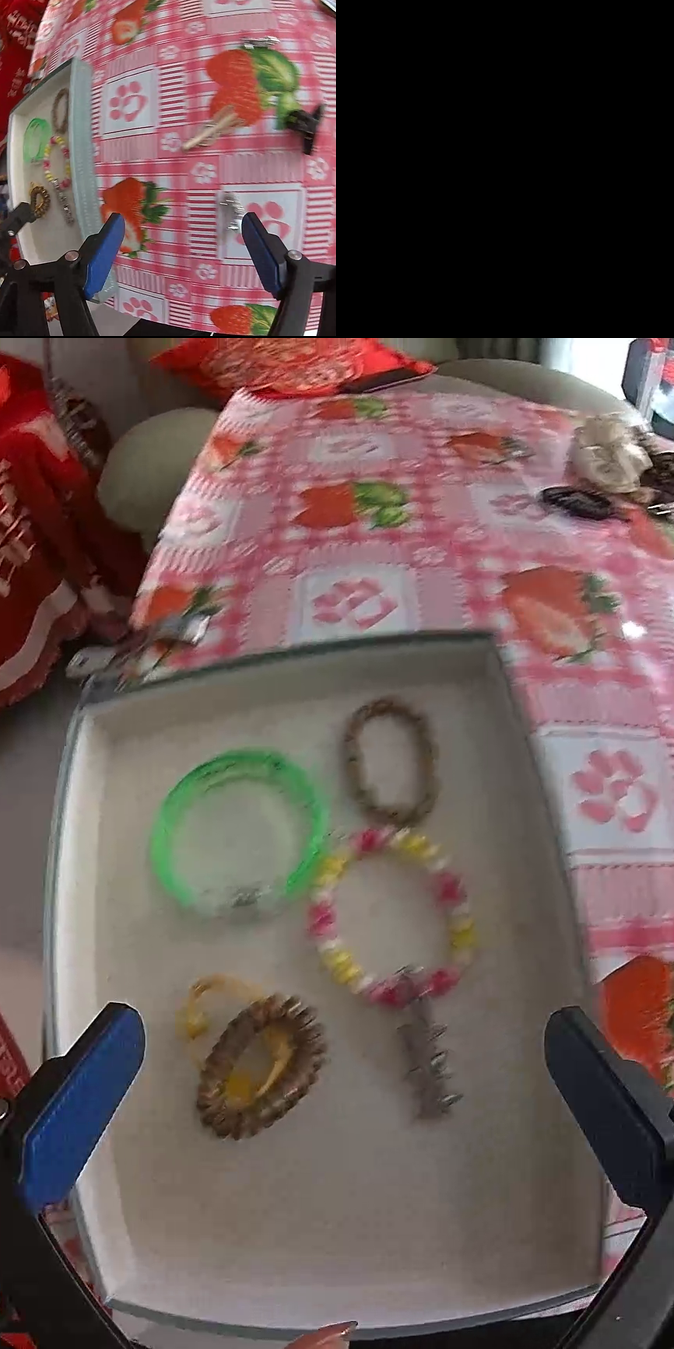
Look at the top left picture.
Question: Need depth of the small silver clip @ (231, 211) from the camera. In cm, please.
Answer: roughly 15.5 cm

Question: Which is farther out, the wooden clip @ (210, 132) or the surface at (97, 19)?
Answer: the surface at (97, 19)

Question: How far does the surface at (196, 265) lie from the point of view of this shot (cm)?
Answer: roughly 16.9 cm

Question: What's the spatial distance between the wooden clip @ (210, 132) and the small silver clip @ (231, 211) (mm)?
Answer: roughly 68 mm

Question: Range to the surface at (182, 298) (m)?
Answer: roughly 0.174 m

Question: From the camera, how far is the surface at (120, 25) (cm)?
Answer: roughly 20.8 cm

